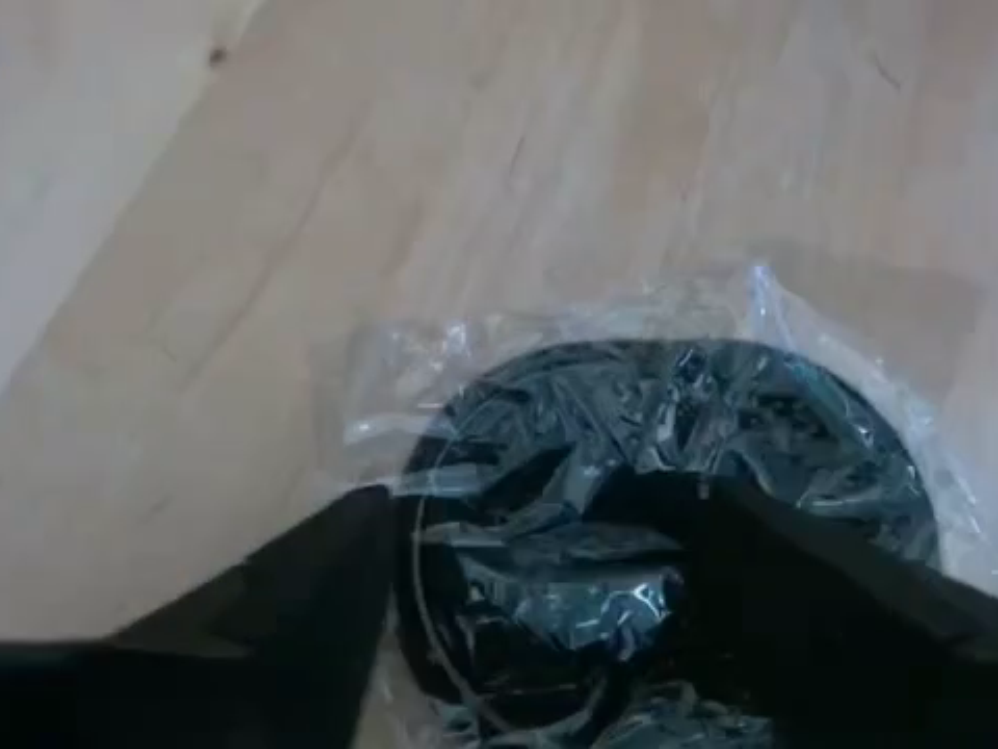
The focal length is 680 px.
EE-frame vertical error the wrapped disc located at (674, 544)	down 2 mm
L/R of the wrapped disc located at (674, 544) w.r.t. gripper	right
